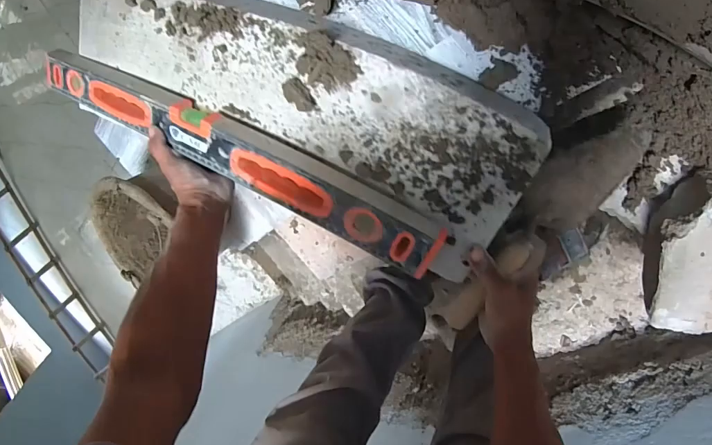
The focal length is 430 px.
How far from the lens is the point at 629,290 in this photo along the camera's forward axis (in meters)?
0.667

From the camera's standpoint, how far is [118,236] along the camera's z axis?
72.6 cm

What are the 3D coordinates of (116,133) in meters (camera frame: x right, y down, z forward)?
(-0.502, -0.205, 0.788)

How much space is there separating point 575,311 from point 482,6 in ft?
2.112

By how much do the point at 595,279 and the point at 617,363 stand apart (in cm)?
17.0

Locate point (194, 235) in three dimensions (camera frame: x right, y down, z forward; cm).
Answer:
(-16.6, 1.0, 41.7)

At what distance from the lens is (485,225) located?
0.425 metres

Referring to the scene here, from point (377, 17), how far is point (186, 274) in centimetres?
32.7

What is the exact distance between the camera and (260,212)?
0.752m

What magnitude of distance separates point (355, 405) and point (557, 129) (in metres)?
0.445

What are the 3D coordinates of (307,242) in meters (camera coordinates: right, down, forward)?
(-0.090, 0.037, 0.788)

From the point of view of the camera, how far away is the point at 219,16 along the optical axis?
0.392 meters

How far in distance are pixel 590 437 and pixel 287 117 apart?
0.671 meters

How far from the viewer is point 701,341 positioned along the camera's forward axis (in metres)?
0.546

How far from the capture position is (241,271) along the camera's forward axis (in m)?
2.868

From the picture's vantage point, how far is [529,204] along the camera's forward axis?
1.418 ft

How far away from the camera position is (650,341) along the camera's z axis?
65.1 centimetres
